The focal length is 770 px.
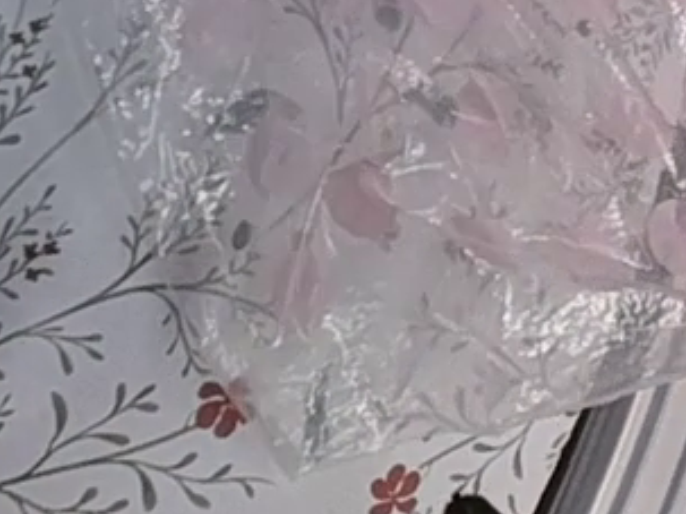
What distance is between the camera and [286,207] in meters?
0.220

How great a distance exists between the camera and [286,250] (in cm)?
22.0

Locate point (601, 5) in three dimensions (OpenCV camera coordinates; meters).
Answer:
(0.103, -0.093, 0.279)

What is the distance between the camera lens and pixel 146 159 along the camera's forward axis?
0.203 metres

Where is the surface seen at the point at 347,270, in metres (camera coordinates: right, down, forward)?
(0.001, 0.004, 0.229)

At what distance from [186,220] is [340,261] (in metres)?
0.048

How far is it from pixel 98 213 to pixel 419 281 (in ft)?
0.327

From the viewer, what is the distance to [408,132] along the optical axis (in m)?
0.239

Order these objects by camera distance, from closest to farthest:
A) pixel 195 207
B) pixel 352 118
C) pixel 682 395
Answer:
pixel 195 207, pixel 352 118, pixel 682 395

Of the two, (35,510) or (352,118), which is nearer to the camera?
(35,510)

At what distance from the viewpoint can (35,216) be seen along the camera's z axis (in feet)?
0.623

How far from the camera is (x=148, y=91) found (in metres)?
0.203

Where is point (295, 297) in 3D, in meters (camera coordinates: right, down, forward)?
(-0.013, 0.012, 0.221)

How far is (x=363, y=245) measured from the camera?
231 millimetres

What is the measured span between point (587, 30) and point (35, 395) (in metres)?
0.228

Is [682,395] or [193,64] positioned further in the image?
[682,395]

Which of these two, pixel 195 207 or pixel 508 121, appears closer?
pixel 195 207

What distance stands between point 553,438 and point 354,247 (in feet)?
0.337

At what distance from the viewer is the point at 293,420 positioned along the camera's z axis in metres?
0.220

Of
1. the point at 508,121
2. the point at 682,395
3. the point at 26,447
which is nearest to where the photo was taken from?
the point at 26,447

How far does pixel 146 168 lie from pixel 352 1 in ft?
0.278

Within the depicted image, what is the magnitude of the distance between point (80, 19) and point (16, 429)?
0.371 feet

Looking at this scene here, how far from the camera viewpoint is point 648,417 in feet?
0.929
